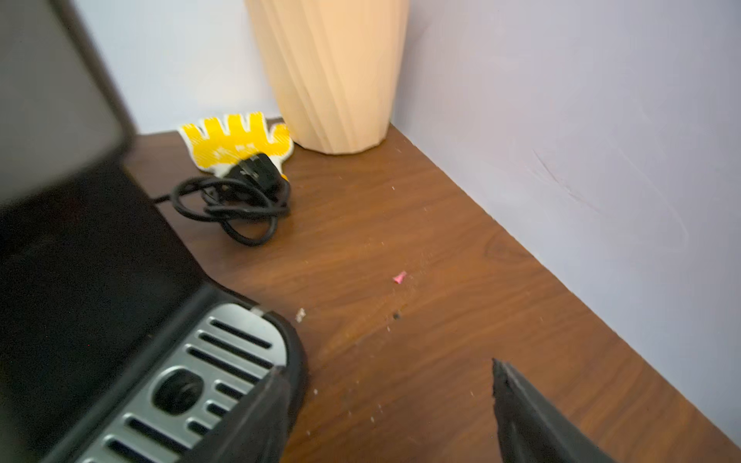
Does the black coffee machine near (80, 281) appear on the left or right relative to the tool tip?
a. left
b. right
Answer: a
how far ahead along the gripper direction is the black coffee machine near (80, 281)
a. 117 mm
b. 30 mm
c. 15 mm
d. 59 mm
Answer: b
